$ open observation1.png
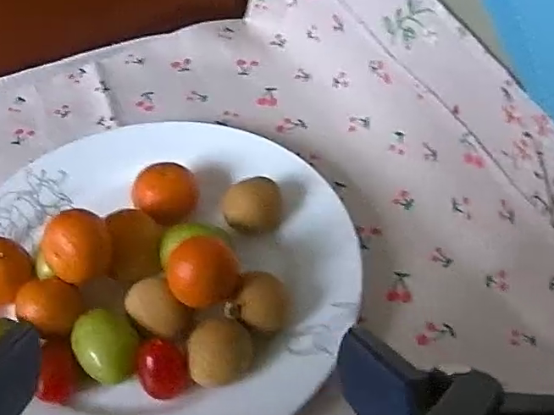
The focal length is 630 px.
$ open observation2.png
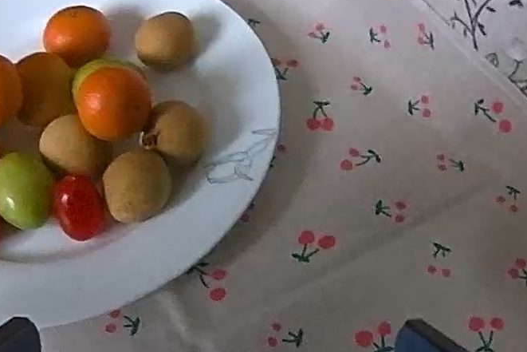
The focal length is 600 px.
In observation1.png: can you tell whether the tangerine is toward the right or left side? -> left
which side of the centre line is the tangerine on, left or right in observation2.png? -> left
